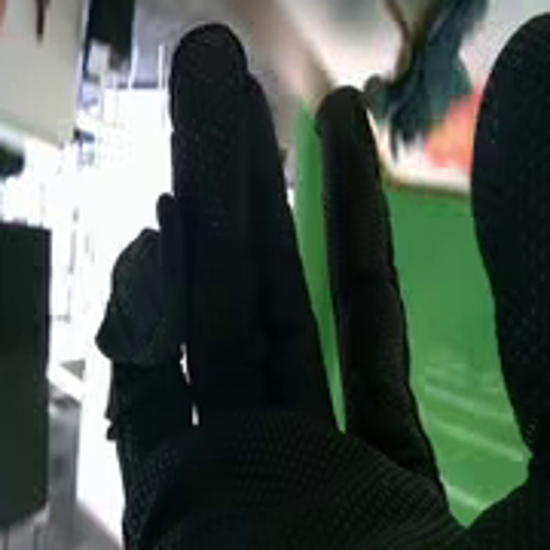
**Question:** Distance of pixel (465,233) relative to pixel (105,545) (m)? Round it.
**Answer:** ~3.15 m

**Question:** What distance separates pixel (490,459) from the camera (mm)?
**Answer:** ~1002 mm

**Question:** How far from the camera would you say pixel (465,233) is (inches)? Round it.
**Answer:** ~42 in

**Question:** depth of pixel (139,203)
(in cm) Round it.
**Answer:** ~271 cm

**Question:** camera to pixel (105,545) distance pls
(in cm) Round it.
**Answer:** ~301 cm

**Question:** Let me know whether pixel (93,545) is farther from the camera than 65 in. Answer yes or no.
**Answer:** yes

